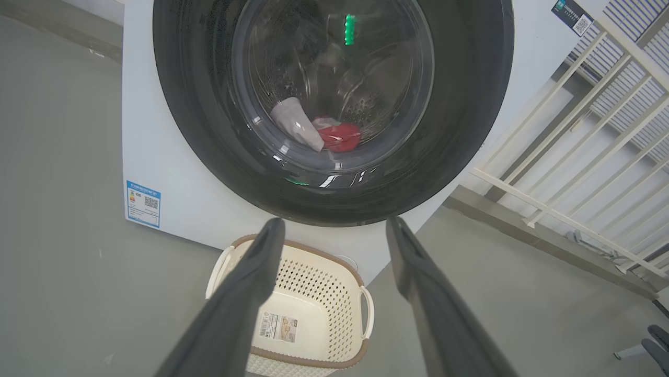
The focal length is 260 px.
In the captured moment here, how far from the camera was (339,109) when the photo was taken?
505mm

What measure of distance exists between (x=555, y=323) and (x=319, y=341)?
3.362ft

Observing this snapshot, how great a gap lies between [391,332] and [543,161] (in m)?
1.249

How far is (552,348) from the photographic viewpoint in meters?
0.843

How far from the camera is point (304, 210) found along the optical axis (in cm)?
44.8

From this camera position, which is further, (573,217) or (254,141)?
(573,217)

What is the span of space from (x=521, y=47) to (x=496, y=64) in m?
0.070

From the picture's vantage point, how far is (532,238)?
4.495 feet

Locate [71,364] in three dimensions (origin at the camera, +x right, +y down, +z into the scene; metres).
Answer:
(-0.392, 0.269, 0.350)

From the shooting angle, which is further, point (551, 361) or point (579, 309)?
point (579, 309)

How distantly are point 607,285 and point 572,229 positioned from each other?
1.300 feet

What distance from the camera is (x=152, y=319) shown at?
444 millimetres

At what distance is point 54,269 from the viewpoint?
43.1 cm

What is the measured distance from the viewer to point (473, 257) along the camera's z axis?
108.6 cm

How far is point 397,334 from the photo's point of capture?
2.072 ft

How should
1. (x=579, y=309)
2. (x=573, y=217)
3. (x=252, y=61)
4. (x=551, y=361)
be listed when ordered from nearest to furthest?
(x=252, y=61) < (x=551, y=361) < (x=579, y=309) < (x=573, y=217)

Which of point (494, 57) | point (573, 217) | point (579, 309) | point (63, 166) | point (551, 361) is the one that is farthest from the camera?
point (573, 217)

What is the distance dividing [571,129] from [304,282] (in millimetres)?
1437

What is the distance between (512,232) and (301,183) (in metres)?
1.427

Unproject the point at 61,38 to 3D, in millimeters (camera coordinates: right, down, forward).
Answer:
(-1017, -545, 877)

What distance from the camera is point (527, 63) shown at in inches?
14.02

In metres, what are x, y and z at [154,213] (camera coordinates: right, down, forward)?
(-0.379, 0.064, 0.532)

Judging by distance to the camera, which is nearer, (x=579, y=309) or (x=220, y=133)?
(x=220, y=133)
